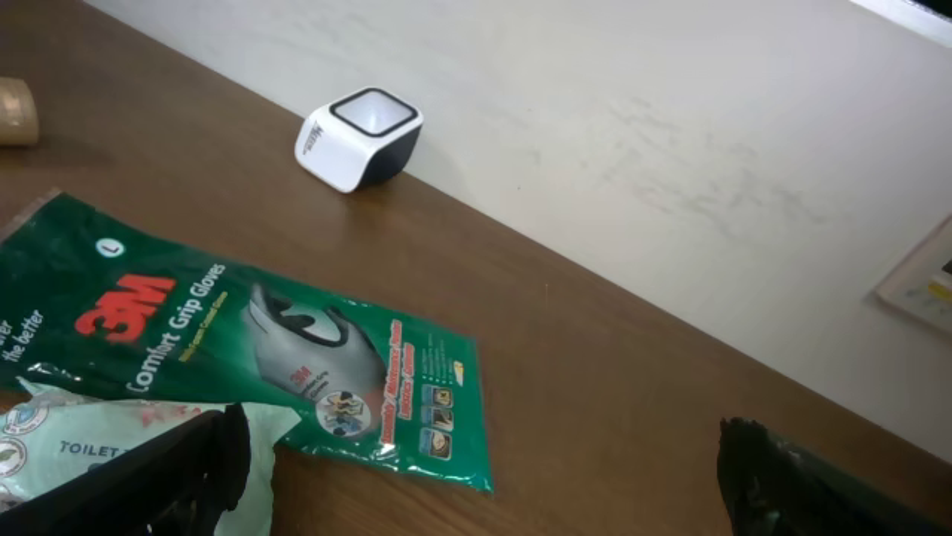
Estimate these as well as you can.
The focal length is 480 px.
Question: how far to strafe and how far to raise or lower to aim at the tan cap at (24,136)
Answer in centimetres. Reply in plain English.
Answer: The offset is 34 cm to the left and 1 cm up.

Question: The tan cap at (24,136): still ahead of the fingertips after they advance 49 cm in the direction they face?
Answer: no

